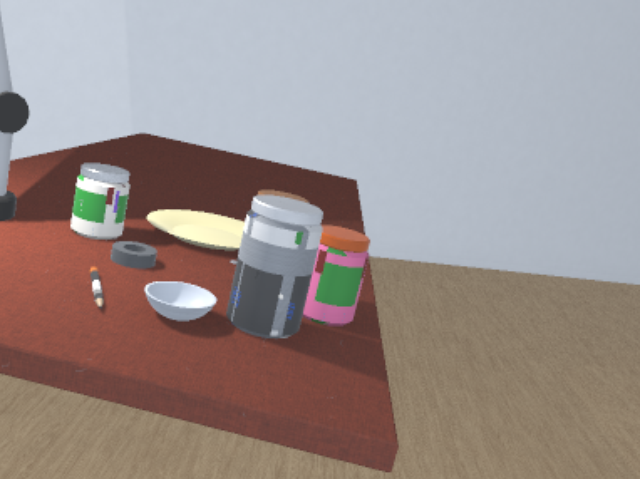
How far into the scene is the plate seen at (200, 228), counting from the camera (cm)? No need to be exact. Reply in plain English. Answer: The camera is separated from the plate seen at (200, 228) by 115 centimetres.
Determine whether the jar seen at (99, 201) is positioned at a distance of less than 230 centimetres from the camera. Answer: Yes.
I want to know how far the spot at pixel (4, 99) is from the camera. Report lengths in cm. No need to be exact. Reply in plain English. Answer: From the viewpoint of this photo, the spot at pixel (4, 99) is 89 centimetres away.
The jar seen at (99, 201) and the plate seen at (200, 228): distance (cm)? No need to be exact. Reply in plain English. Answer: Between the jar seen at (99, 201) and the plate seen at (200, 228), the distance is 24 centimetres.
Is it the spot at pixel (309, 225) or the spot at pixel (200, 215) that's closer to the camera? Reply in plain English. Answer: When the spot at pixel (309, 225) and the spot at pixel (200, 215) are compared by distance to the camera, the closer is the spot at pixel (309, 225).
